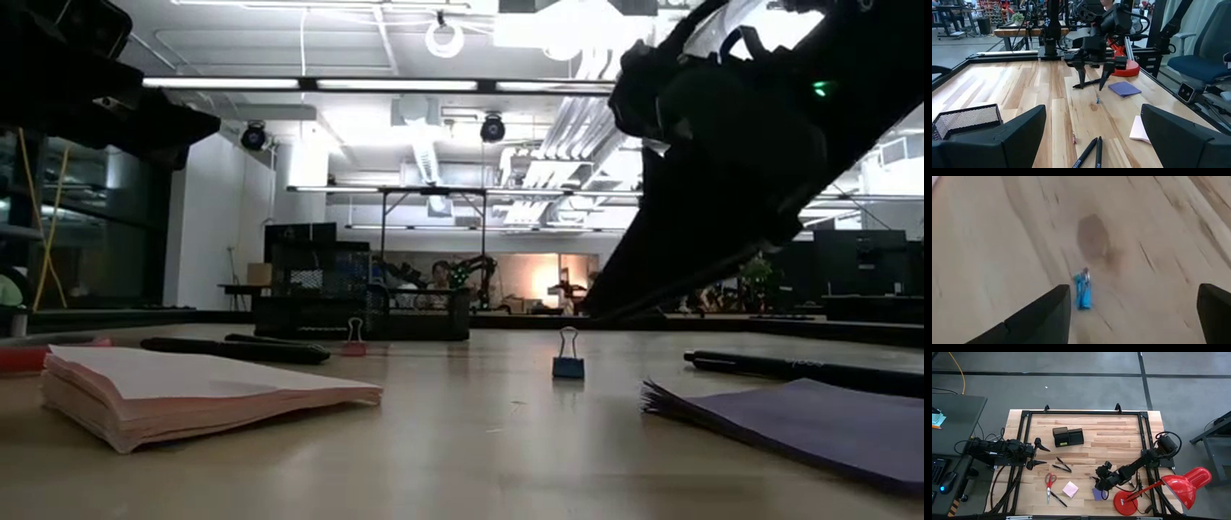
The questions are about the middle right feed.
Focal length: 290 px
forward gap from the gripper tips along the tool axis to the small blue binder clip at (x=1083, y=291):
1.2 inches
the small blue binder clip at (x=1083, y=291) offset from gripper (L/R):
0.9 inches left
